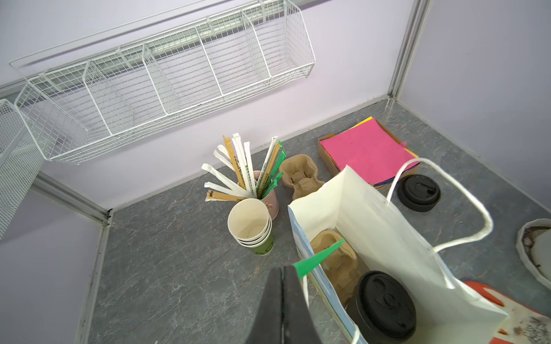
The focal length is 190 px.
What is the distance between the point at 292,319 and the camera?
0.207ft

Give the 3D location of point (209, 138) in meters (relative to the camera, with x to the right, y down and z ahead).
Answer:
(-0.234, -0.100, 0.656)

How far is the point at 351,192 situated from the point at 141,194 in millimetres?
726

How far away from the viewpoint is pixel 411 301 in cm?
29.1

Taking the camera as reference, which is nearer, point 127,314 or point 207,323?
point 207,323

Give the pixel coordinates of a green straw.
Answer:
[318, 256]

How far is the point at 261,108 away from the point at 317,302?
0.540 metres

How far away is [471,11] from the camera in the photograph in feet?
1.659

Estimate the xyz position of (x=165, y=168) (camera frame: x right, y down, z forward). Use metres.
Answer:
(-0.392, -0.003, 0.665)

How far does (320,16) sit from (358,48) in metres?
0.183

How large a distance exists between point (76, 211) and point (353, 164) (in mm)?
860

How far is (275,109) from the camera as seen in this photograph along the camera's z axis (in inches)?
26.72

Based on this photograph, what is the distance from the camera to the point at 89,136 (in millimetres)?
513

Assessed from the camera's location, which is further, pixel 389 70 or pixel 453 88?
pixel 389 70

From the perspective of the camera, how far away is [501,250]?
16.73 inches

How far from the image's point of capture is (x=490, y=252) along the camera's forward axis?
0.425 m

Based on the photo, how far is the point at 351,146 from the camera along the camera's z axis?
0.599 metres

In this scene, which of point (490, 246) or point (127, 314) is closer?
point (490, 246)
